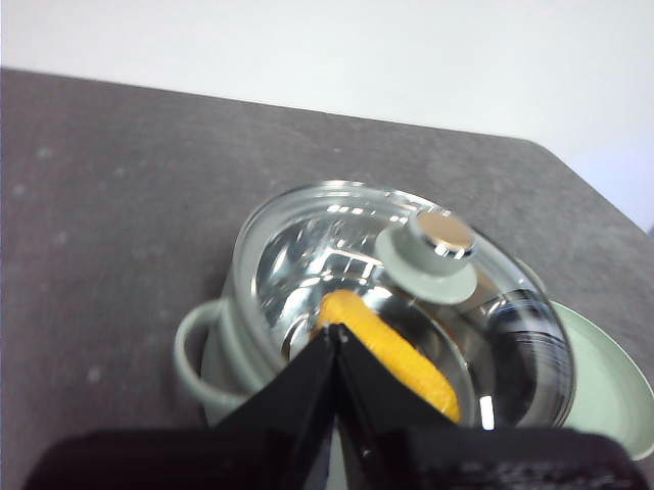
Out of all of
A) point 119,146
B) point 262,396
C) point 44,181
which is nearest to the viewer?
point 262,396

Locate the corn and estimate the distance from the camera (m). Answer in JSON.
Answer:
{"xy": [388, 350], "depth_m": 0.343}

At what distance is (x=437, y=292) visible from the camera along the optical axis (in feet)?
0.92

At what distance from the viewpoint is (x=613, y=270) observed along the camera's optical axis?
0.72 m

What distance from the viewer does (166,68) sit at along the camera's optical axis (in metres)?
0.70

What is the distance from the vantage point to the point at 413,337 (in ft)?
1.31

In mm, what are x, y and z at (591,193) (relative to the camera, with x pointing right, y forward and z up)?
(513, 933, 105)

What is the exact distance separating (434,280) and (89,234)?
345 millimetres

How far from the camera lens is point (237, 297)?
269mm

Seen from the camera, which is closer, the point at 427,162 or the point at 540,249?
the point at 540,249

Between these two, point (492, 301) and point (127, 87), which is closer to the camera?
point (492, 301)

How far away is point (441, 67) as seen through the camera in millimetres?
854

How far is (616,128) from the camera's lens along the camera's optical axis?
1106mm

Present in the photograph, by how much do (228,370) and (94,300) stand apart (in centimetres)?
19.1

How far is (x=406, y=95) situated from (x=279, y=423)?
862 millimetres

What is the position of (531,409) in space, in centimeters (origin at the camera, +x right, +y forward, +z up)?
(13.0, 30.7, -10.8)

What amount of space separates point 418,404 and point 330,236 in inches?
12.14

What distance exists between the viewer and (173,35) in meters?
0.67
